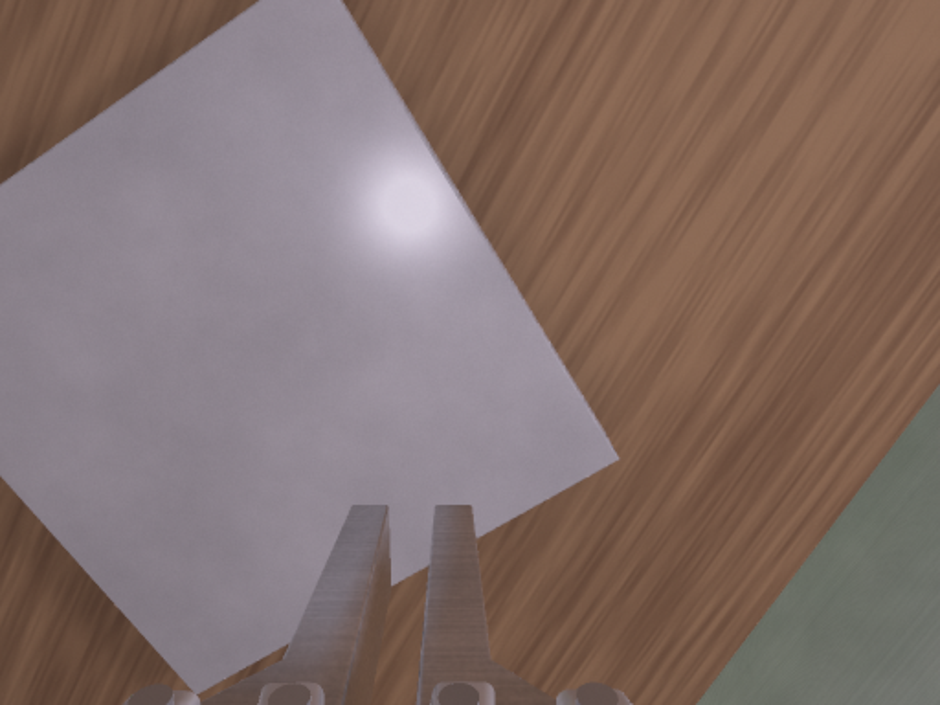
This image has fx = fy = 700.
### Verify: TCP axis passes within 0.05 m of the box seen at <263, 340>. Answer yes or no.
No

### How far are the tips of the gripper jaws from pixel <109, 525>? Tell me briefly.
It's 0.188 m.

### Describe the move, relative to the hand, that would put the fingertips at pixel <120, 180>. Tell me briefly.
Move the gripper 0.104 m left, 0.066 m up and 0.121 m forward.

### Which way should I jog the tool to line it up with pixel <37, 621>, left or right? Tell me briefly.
For pixel <37, 621>, it's left.

